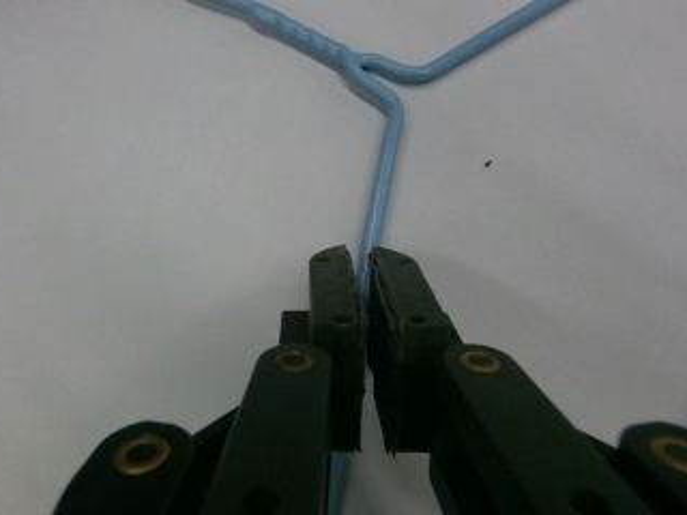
Distance of the spot at (608, 104) from the lens in centimeters?
In this image, the depth of the spot at (608, 104) is roughly 12.7 centimeters.
Please estimate how far the spot at (162, 211) lies from the spot at (619, 136). In centimeters, please.
The segment joining the spot at (162, 211) and the spot at (619, 136) has a length of 12.1 centimeters.
distance camera the spot at (619, 136)
In centimeters, please.
The depth of the spot at (619, 136) is 12.5 centimeters.
Please tell me the depth of the spot at (638, 286) as seen from the camera. In centimeters, please.
The depth of the spot at (638, 286) is 11.3 centimeters.
Tell me the distance from the camera to the spot at (134, 286). In centimeters, please.
By my estimate, the spot at (134, 286) is 11.4 centimeters from the camera.
Say how far the spot at (134, 286) is from the spot at (608, 104). In centimeters, please.
The vector from the spot at (134, 286) to the spot at (608, 104) has a length of 13.3 centimeters.
